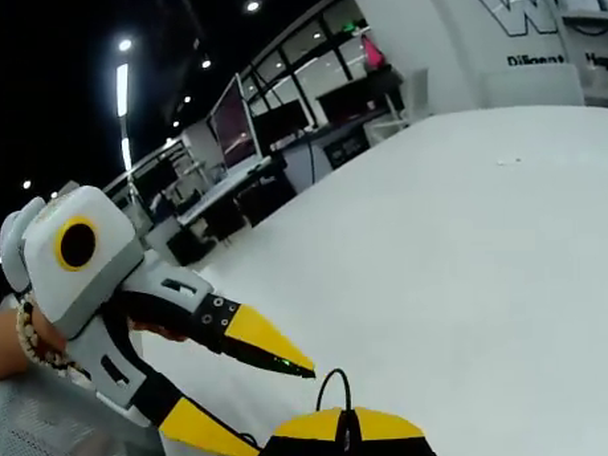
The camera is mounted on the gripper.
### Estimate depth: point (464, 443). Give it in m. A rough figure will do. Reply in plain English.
Judging by eye, point (464, 443) is 0.10 m from the camera.

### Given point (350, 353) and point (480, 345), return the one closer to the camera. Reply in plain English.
Of point (350, 353) and point (480, 345), the camera is closer to point (480, 345).

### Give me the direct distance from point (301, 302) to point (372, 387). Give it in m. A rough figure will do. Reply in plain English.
Point (301, 302) and point (372, 387) are 0.14 m apart.

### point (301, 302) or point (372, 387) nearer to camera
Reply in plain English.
When point (301, 302) and point (372, 387) are compared by distance to the camera, the closer is point (372, 387).

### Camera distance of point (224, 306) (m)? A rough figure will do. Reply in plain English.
Looking through the camera, point (224, 306) is about 0.14 m away.

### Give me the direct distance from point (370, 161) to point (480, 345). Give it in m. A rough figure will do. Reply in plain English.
From point (370, 161) to point (480, 345) it is 0.53 m.

